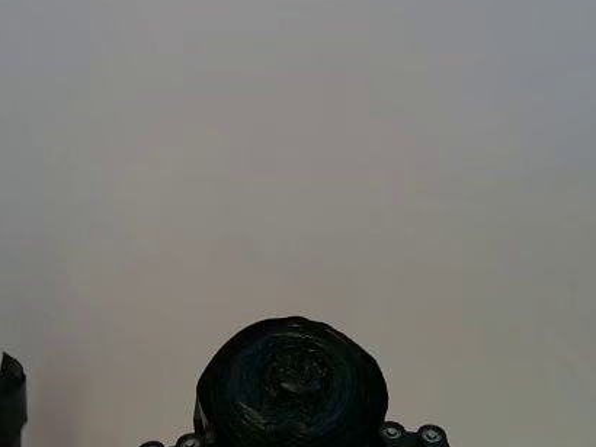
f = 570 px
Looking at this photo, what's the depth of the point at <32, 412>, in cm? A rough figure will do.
About 49 cm.
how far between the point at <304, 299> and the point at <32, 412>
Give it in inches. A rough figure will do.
approx 11 in
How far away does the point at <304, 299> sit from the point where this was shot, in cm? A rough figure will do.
It's about 43 cm away.
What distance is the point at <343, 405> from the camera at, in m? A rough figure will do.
Approximately 0.13 m.
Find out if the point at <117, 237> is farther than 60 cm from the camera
Nope.
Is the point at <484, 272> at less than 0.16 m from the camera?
Nope.
